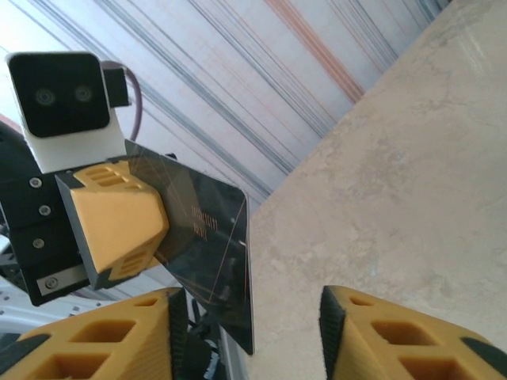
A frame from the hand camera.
Camera-to-black card range?
about 10.4 centimeters
To center the black card on the gripper's axis, what sideways and vertical motion is required?
1.7 centimeters to the left / 0.7 centimeters up
